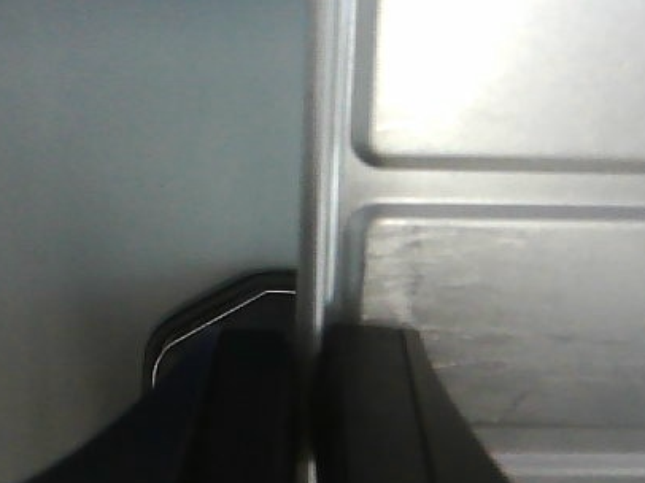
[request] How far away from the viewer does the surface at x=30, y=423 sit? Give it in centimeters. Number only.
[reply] 101.1
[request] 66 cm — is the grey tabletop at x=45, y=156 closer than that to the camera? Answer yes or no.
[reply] no
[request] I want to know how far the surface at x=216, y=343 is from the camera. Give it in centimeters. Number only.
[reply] 10.7
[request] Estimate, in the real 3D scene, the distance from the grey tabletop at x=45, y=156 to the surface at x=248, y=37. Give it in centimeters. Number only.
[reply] 27.5
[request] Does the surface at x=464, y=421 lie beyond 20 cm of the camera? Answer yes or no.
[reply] no
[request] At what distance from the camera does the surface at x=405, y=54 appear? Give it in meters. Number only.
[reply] 0.116
